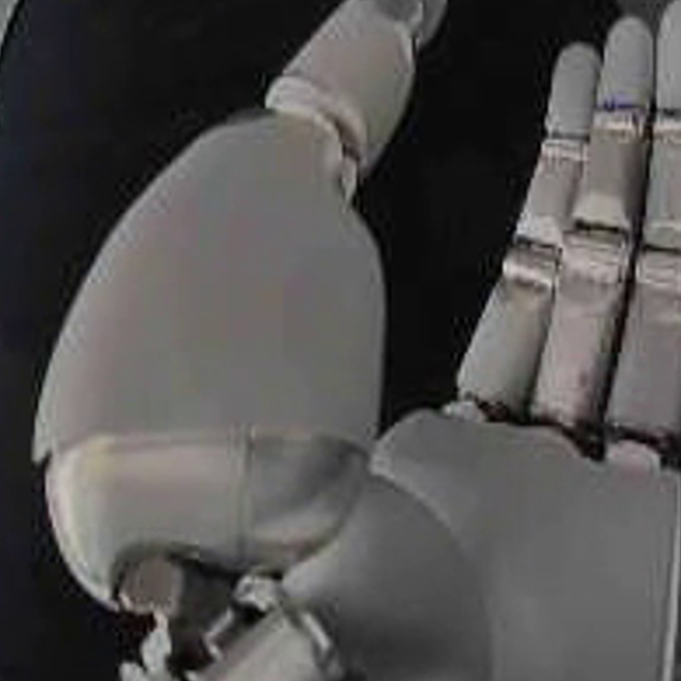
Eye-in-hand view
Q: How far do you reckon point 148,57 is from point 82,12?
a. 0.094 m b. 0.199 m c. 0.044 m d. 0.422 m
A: d.
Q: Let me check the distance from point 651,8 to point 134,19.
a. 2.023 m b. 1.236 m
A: b.
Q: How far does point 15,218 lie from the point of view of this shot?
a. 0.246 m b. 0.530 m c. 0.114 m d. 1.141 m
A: d.
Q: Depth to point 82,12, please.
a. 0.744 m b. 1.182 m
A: b.
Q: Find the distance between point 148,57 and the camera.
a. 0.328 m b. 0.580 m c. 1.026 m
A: c.
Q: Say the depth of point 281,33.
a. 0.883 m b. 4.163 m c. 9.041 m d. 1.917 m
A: a.
